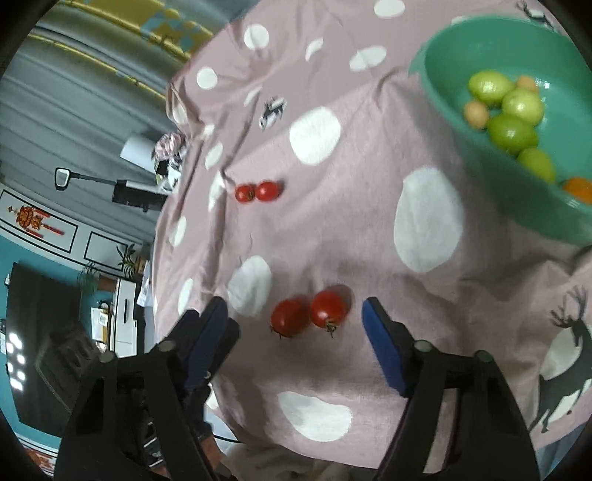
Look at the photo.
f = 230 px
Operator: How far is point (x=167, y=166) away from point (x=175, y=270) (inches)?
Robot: The distance is about 20.3 in.
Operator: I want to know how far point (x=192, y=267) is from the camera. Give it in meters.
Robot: I'd estimate 0.370 m.
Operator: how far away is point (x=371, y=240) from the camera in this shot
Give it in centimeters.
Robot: Maybe 17.5 cm.
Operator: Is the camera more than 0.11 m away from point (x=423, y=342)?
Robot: nope
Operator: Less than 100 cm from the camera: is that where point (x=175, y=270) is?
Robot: yep
